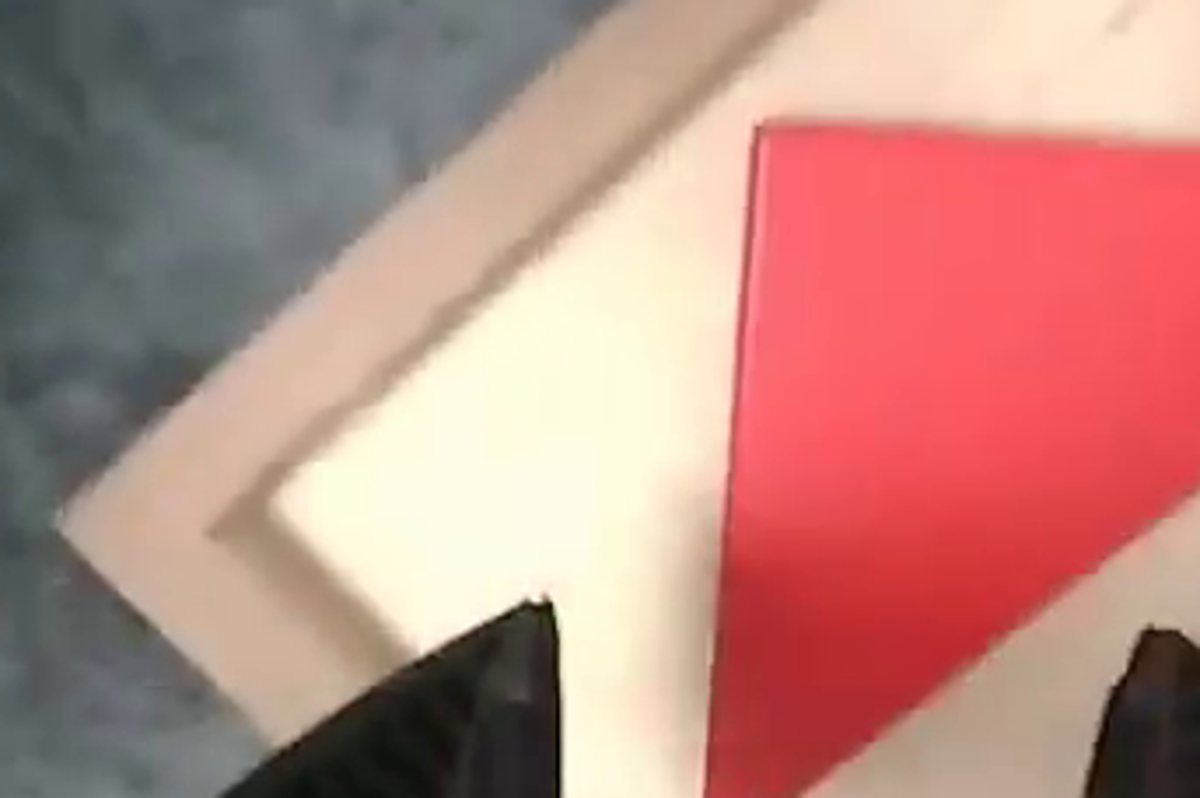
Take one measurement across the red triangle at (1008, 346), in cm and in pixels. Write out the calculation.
Actual span ≈ 4.7 cm
Endpoints: (838, 123), (1148, 529)
Span in pixels = √((1148 - 838)² + (529 - 123)²) = 511 px
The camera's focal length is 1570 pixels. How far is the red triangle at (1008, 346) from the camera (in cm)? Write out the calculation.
Depth = focal length × actual span / span in pixels = 1570 × 4.7 / 511 = 14.4 cm
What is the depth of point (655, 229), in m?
0.145
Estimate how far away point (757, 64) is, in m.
0.142
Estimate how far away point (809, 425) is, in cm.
14.3
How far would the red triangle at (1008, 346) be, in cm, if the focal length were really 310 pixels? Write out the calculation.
Depth = focal length × actual span / span in pixels = 310 × 4.7 / 511 = 2.9 cm
